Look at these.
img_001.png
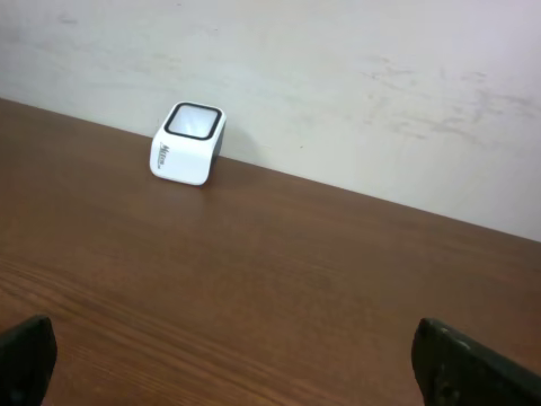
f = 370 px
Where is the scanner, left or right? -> left
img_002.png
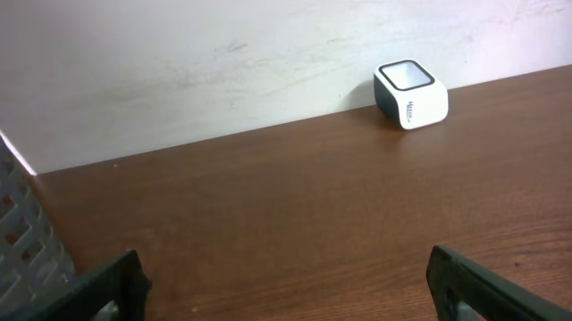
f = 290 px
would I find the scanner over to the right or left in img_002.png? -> right
